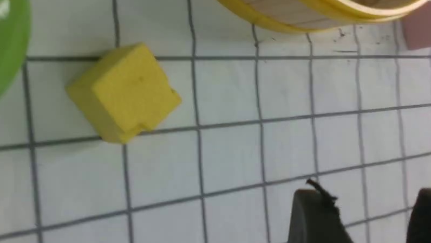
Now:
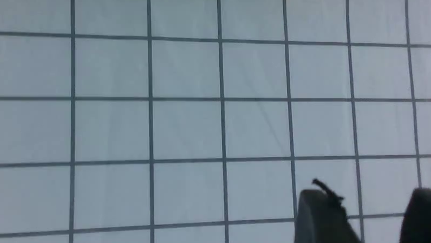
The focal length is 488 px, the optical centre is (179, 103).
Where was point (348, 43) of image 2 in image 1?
[201, 195]
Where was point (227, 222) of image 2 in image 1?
out of view
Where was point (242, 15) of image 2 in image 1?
[69, 185]
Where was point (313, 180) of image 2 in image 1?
out of view
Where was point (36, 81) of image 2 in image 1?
out of view
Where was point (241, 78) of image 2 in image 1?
out of view
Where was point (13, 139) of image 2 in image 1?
out of view
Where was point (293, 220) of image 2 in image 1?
on the gripper
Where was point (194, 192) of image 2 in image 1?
out of view
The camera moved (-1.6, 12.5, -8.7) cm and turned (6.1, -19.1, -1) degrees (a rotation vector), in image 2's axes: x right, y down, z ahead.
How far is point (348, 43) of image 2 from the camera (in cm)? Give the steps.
In image 1: (201, 195)
Lens distortion: small
Without the rotation = (201, 195) rotated by (-6.1, 19.1, 1) degrees = (374, 262)
Disparity in y = 262 − 43 = 219 px
Pixels from centre = 262 − 103 = 159 px
Depth = (focal length × move down − pixels from centre × move ahead) / disparity = (488 × 12.5 − 159 × (-8.7)) / 219 = (6100 − (-1383.3)) / 219 = 7483.3 / 219 = 34.2 cm
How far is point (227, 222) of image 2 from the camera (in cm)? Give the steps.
In image 1: out of view, so can't triangulate
Estimated depth ≈ 30.7 cm
